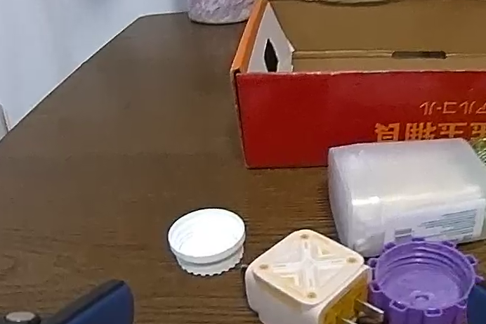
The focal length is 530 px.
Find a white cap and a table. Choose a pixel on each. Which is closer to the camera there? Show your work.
White cap: pixel (208, 239), depth ≈ 27.1 cm
Table: pixel (166, 137), depth ≈ 41.4 cm
Comparison: 27.1 < 41.4
Answer: white cap
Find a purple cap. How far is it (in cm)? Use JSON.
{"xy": [423, 284], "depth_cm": 23.7}
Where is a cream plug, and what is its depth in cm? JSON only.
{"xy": [306, 288], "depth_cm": 21.6}
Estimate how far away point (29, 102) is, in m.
0.91
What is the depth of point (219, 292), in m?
0.26
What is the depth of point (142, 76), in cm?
53.7
